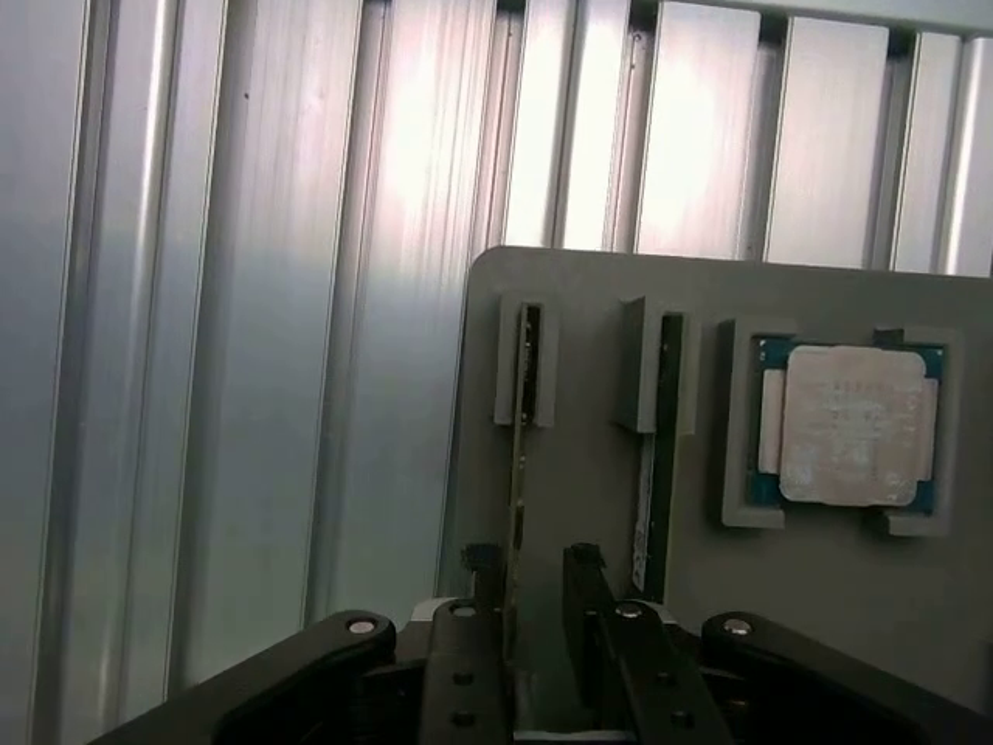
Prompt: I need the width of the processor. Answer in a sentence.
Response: The real width of the processor is roughly 49 mm.

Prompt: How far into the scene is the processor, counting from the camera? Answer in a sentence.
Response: From the lens, the processor is about 165 mm away.

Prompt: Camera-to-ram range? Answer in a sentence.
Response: Seen from the camera, the ram lies at a depth of 158 mm.

